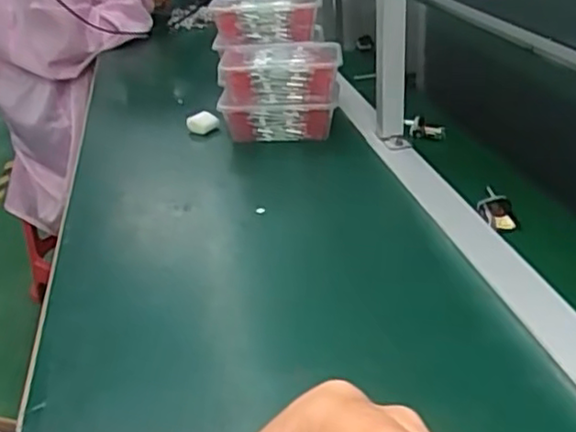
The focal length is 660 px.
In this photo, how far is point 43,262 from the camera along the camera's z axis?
70.89 inches

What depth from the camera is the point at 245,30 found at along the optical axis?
93.9cm

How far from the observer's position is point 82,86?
4.917 feet

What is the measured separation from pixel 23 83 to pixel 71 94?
0.104 metres

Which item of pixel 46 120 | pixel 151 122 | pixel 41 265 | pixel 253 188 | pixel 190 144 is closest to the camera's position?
pixel 253 188

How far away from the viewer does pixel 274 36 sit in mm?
932

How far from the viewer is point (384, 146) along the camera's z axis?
87.3cm

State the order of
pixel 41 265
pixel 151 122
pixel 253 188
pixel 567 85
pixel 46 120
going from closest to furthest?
pixel 253 188 → pixel 151 122 → pixel 567 85 → pixel 46 120 → pixel 41 265

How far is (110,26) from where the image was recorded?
137.1cm

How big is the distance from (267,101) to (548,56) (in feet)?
2.217

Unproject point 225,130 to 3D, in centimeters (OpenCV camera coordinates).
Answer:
(-8.9, -12.2, 93.7)

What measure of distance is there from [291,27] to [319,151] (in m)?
0.196

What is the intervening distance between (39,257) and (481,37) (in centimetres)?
127.1

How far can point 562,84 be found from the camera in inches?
50.24

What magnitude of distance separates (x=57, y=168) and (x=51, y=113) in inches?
5.61

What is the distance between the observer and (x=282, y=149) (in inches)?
35.16

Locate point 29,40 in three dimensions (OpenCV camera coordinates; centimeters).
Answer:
(-54.1, -36.7, 138.6)

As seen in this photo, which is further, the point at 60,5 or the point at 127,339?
the point at 60,5

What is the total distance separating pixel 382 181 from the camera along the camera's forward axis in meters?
0.778

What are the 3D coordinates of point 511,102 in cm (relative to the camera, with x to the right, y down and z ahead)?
(50.8, -25.9, 148.2)

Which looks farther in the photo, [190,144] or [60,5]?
[60,5]

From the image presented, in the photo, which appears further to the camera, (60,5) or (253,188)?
(60,5)

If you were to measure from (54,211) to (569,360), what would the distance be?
139.9 centimetres
